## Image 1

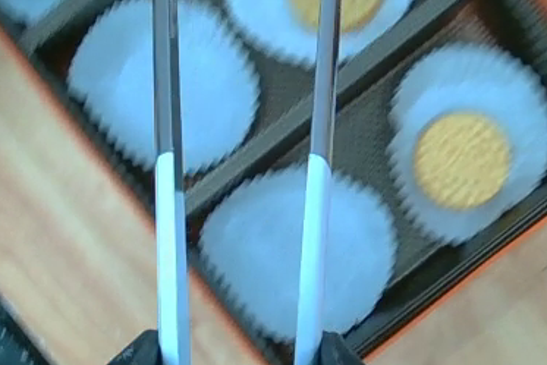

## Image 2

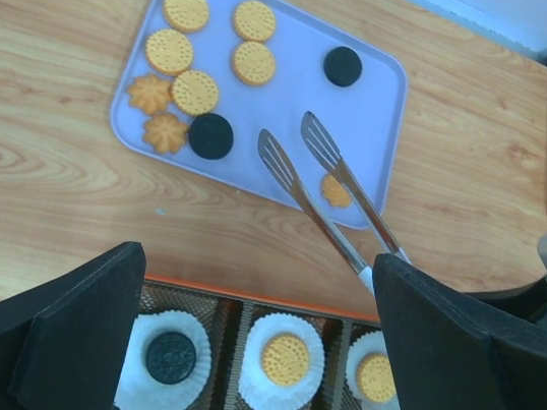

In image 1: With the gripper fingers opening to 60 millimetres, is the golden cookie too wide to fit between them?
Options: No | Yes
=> No
